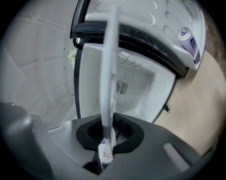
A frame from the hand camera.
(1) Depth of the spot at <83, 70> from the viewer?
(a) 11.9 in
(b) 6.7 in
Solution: b
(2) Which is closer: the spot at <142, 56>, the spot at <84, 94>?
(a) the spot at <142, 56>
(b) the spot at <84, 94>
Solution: a
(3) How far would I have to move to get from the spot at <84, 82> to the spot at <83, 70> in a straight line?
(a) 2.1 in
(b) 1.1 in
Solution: a
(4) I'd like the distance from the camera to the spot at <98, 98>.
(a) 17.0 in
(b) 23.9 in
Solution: a
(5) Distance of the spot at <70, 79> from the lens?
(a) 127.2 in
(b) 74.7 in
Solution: a
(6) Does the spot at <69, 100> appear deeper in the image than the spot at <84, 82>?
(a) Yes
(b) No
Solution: a
